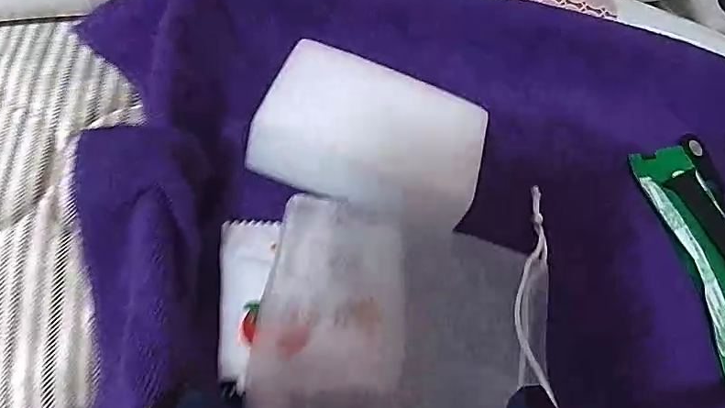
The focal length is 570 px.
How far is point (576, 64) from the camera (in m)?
0.265
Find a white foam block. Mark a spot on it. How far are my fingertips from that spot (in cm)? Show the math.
Where the fingertips would meet: pixel (352, 395), depth: about 13.1 cm
White foam block: pixel (367, 140), depth: about 19.2 cm
Ahead = object depth - fingertip depth = 19.2 - 13.1 = 6.1 cm
Right of the fingertips: about 0.5 cm
Down from the fingertips: about -7.2 cm
Straight-line distance = sqrt(ahead^2 + right^2 + down^2) = sqrt(6.1^2 + 0.5^2 + (-7.2)^2) = 9.4 cm
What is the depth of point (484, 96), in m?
0.255
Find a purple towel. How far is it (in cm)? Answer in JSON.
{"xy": [556, 126], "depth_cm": 26.0}
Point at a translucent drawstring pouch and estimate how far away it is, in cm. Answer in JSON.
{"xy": [335, 336], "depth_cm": 18.3}
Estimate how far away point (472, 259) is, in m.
0.207
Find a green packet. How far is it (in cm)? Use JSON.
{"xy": [712, 274], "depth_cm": 23.6}
